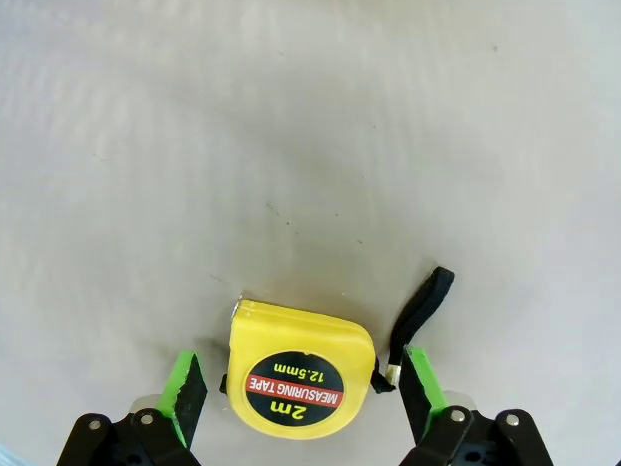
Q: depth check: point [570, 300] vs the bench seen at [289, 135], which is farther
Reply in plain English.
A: Point [570, 300], it's more distant.
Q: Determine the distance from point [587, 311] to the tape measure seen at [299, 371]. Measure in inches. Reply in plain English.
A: Close to 6.5 inches.
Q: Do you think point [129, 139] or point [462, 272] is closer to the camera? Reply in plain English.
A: Point [129, 139], it seems.
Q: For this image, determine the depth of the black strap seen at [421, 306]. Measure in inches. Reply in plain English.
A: It's 5.7 inches away.
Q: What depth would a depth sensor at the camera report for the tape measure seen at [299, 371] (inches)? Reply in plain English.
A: Around 5.2 inches.
